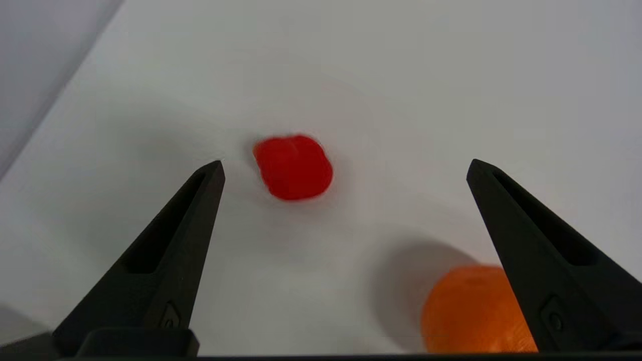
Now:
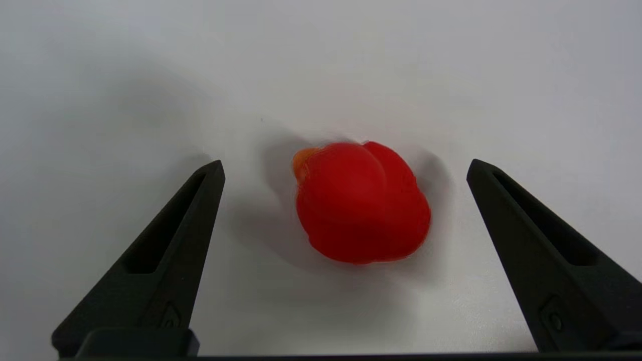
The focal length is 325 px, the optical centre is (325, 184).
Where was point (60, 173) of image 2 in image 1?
[140, 172]
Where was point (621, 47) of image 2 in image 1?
[470, 57]
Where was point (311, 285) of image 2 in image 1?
[281, 221]
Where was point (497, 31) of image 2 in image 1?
[389, 56]
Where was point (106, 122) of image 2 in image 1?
[161, 140]
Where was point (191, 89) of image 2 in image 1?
[206, 116]
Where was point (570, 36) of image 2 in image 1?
[437, 53]
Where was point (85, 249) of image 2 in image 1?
[156, 212]
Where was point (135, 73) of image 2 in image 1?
[174, 110]
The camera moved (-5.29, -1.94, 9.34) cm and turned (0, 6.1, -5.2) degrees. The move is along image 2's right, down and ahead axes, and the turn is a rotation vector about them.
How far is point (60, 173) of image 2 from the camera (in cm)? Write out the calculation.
In image 1: (140, 172)
Lens distortion: small
Corrected for the turn = (140, 172) rotated by (0, -6.1, 5.2) degrees = (93, 152)
Parallax in x = 93 - 60 = 33 px
Pixels from centre = 93 - 325 = -232 px
Depth = (focal length × move right - pixels from centre × move ahead) / parallax = (325 × (-5.29) - (-232) × 9.34) / 33 = (-1719.25 - (-2166.88)) / 33 = 447.63 / 33 = 13.6 cm
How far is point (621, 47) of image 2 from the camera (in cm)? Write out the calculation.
In image 1: (470, 57)
Lens distortion: small
Corrected for the turn = (470, 57) rotated by (0, -6.1, 5.2) degrees = (441, 74)
Parallax in x = 441 - 621 = -180 px
Pixels from centre = 441 - 325 = 116 px
Depth = (focal length × move right - pixels from centre × move ahead) / parallax = (325 × (-5.29) - 116 × 9.34) / (-180) = (-1719.25 - 1083.44) / (-180) = -2802.69 / (-180) = 15.6 cm
